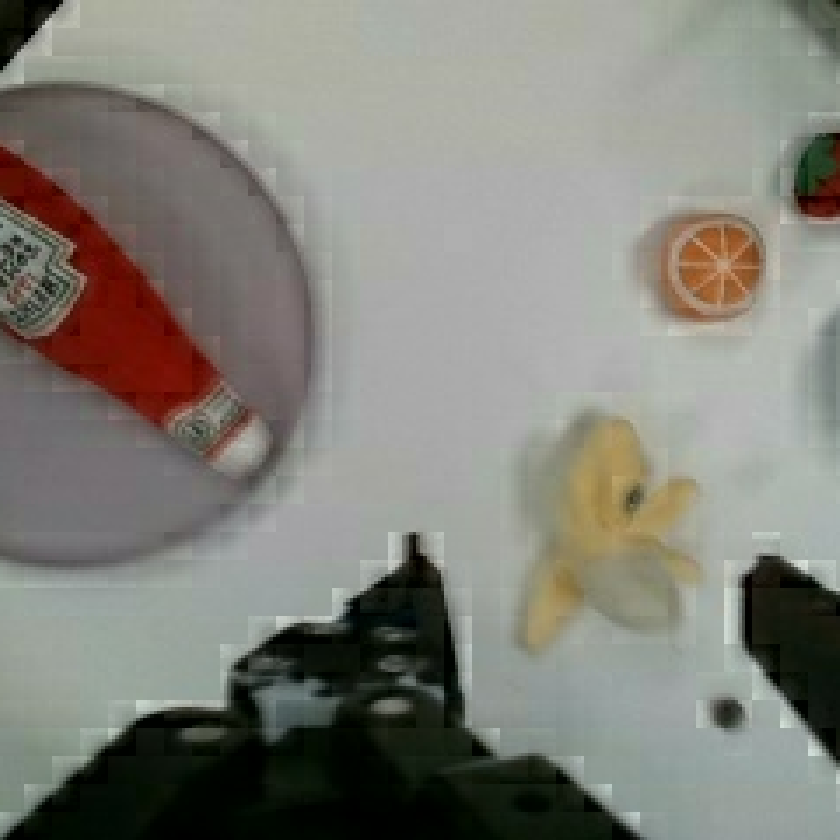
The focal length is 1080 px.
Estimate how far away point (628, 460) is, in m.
0.544
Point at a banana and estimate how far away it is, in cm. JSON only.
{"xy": [603, 530], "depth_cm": 54.5}
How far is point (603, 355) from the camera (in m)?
0.554
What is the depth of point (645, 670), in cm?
54.9
